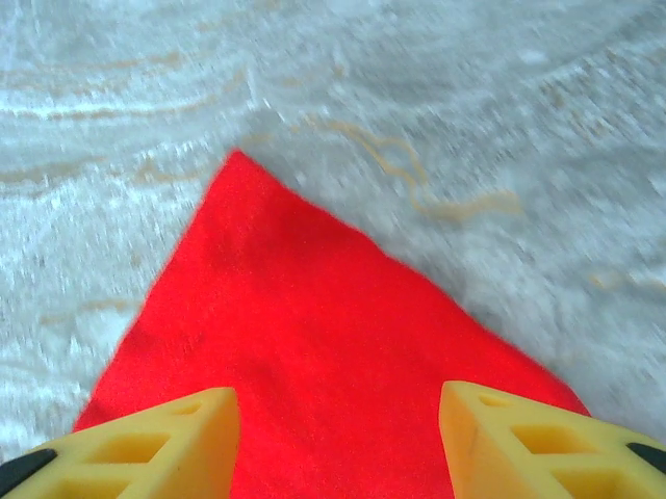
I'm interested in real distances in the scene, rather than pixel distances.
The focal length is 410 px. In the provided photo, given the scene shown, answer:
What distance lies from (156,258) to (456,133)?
0.11 m

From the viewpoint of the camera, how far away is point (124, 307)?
0.488ft

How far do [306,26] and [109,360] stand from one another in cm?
13.9

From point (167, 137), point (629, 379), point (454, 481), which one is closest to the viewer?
point (454, 481)

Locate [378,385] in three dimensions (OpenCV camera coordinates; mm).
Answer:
(14, 43, 130)

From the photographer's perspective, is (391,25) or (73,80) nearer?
(391,25)

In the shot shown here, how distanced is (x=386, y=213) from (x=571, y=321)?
0.211 ft

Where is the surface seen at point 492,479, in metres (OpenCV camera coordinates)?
(0.026, 0.038, 0.066)

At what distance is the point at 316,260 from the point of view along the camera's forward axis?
0.440 ft

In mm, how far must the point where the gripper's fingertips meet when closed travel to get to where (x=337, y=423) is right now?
44

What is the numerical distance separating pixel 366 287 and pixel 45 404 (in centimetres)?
13.3

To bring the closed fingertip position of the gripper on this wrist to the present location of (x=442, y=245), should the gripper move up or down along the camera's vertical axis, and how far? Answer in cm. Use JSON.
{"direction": "up", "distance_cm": 3.7}

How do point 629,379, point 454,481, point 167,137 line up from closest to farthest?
point 454,481, point 629,379, point 167,137

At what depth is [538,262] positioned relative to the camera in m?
0.12

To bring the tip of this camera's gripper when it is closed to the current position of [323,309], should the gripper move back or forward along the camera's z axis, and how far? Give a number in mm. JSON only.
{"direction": "forward", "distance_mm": 40}

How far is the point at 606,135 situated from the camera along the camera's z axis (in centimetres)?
11.9

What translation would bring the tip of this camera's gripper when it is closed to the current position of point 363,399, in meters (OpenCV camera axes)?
(0.008, 0.013, 0.037)

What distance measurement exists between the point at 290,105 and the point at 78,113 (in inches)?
3.33

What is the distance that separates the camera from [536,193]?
122mm

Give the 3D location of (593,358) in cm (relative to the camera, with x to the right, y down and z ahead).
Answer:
(7.6, 3.2, 11.9)

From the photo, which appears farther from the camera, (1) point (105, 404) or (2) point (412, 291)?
(1) point (105, 404)

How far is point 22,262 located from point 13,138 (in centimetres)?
4.9

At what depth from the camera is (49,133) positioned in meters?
0.16

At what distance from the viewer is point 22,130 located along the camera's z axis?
0.16 metres

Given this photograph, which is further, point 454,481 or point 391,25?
point 391,25

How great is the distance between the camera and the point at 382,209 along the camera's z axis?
0.431ft

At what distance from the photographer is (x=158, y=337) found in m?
0.14
